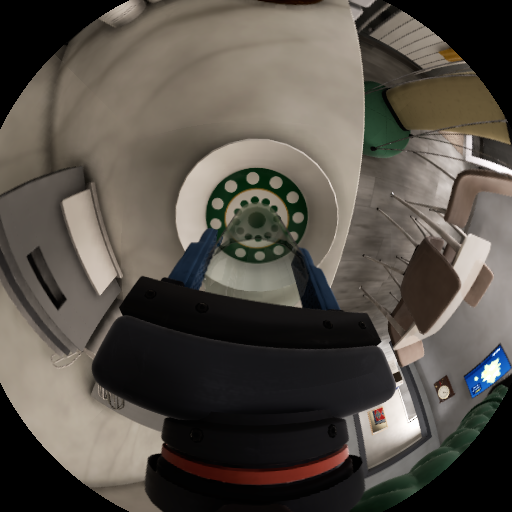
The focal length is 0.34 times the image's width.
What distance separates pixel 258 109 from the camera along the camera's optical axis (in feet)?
0.49

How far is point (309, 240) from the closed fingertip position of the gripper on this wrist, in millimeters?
105

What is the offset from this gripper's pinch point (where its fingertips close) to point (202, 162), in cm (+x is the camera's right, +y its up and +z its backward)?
(-5.7, 9.1, -0.4)

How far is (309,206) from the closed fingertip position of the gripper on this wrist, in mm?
104

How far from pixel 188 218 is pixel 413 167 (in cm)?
166.6

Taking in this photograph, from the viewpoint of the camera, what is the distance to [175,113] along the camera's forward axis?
14.7cm

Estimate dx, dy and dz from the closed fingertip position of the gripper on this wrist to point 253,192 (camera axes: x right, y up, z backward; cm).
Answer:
(-0.3, 7.0, -4.8)

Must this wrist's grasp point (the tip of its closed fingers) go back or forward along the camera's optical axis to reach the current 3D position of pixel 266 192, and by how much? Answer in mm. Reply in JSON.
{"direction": "forward", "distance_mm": 47}

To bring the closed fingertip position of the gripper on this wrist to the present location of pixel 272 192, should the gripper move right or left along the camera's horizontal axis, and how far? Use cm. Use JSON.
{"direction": "right", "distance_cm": 2.0}

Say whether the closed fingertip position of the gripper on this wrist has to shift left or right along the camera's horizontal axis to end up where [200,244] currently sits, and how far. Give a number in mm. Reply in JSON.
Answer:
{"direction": "left", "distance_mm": 39}

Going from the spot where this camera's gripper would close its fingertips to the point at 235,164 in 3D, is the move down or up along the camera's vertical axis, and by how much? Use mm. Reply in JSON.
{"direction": "up", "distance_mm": 97}

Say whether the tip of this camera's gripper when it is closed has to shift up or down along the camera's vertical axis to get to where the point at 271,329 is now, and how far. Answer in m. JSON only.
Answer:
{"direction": "down", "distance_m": 0.033}

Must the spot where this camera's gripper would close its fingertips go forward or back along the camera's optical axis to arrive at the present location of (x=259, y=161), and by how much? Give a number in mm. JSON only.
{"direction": "forward", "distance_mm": 23}

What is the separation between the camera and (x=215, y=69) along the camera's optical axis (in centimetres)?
11.6

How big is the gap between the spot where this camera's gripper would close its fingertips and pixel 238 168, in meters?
0.10

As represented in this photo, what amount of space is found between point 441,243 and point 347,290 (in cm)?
100.8

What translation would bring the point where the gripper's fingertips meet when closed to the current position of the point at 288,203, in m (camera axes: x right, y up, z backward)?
(0.040, 0.059, -0.054)

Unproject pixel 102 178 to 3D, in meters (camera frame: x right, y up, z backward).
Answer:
(-0.251, 0.127, -0.181)

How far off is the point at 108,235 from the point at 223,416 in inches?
13.67

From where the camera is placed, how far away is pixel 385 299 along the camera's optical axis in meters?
1.63
